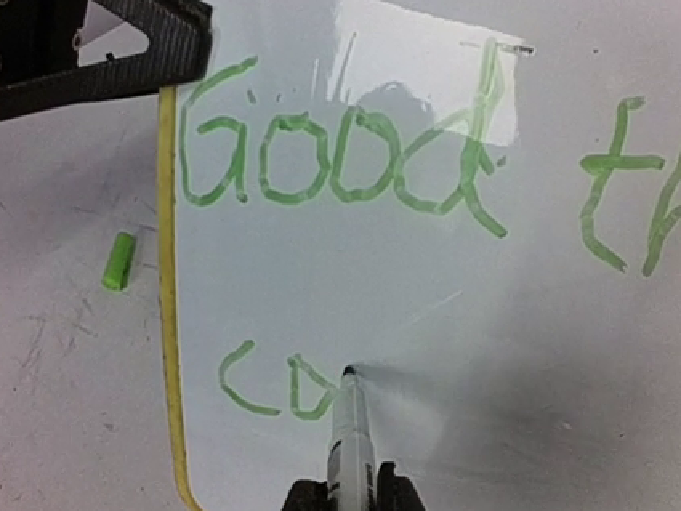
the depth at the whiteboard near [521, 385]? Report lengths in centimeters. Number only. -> 13
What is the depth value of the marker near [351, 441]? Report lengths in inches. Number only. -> 4
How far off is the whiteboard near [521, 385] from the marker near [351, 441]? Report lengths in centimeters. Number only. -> 5
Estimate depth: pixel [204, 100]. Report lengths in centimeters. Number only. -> 14
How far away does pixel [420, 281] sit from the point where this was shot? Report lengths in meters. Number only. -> 0.14
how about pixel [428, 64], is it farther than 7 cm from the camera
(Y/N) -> Y
